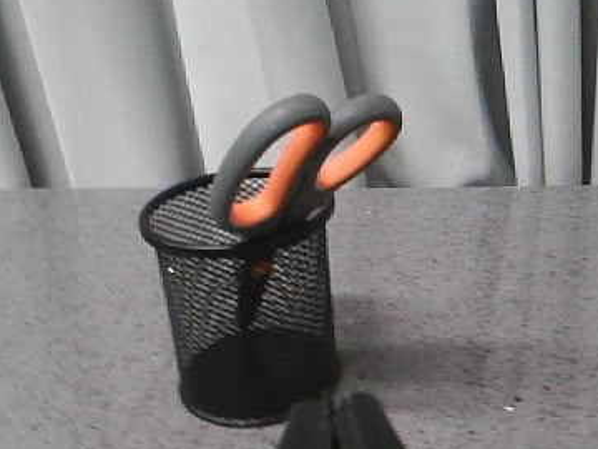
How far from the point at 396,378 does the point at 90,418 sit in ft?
0.488

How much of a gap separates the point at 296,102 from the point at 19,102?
0.480 meters

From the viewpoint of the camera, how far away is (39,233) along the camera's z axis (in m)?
0.598

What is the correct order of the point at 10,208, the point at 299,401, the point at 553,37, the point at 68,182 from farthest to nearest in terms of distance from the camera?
1. the point at 68,182
2. the point at 10,208
3. the point at 553,37
4. the point at 299,401

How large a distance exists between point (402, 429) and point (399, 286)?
0.423 ft

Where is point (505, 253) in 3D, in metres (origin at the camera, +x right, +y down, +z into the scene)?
(0.129, 0.018, 0.500)

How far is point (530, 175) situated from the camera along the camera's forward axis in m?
0.596

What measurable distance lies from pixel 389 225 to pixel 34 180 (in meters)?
0.344

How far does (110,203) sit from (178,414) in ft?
0.926

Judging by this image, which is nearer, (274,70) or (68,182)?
(274,70)

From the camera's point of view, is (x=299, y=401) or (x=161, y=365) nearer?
(x=299, y=401)

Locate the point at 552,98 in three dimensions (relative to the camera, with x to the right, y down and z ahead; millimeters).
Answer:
(178, -88, 568)

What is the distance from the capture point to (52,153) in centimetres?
70.9

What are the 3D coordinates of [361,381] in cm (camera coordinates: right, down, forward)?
(3.1, 7.7, 39.7)

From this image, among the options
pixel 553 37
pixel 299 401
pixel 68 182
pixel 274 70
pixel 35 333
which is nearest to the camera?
pixel 299 401

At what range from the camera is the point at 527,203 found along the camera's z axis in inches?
21.97

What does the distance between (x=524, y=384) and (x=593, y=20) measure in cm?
29.9

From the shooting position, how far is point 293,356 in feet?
1.237

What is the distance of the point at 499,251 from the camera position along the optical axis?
50.3 centimetres

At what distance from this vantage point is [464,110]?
620mm

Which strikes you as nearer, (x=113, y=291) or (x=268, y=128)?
(x=268, y=128)

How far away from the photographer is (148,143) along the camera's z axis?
67.1 cm

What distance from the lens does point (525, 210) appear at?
0.548 meters
